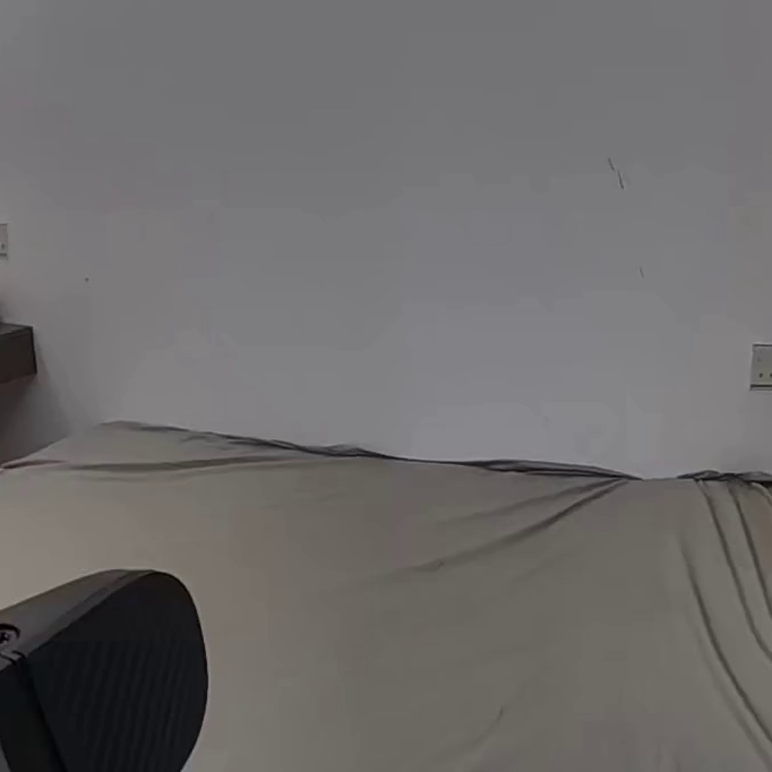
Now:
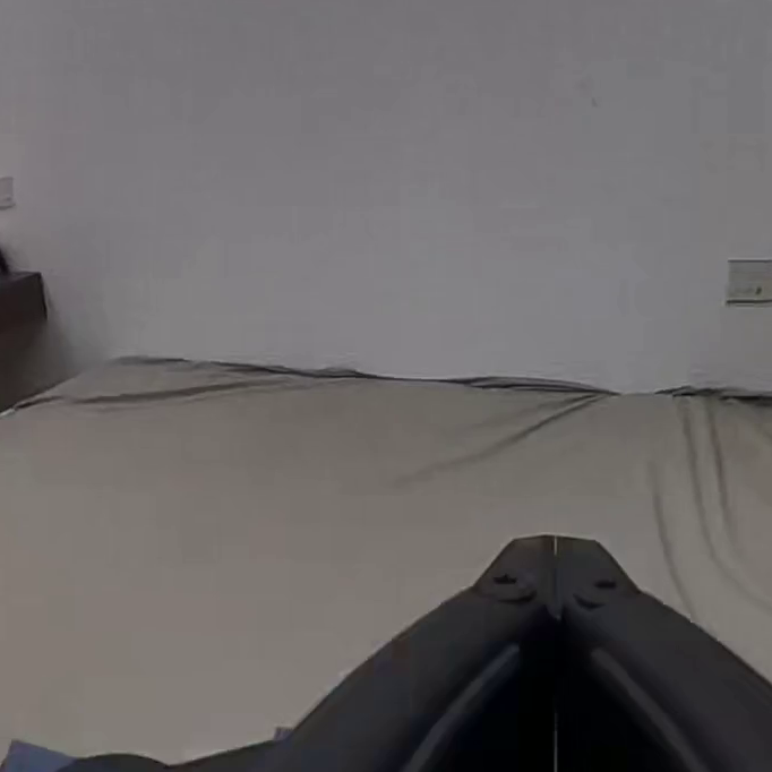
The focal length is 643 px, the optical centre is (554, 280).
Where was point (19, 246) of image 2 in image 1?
[11, 297]
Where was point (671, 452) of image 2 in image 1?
[703, 538]
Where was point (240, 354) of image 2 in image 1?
[242, 427]
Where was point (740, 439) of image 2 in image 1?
[770, 524]
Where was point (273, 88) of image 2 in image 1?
[291, 153]
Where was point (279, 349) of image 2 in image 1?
[284, 423]
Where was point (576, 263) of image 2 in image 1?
[600, 345]
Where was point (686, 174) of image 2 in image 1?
[713, 258]
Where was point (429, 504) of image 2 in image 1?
[460, 595]
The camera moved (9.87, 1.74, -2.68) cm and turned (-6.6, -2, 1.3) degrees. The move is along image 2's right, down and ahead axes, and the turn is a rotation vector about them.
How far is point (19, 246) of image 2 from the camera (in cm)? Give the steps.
In image 1: (11, 297)
Lens distortion: too large to triangulate
Depth: about 152.8 cm
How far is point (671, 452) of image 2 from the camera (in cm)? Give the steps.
In image 1: (703, 538)
Lens distortion: too large to triangulate
Depth: about 115.7 cm
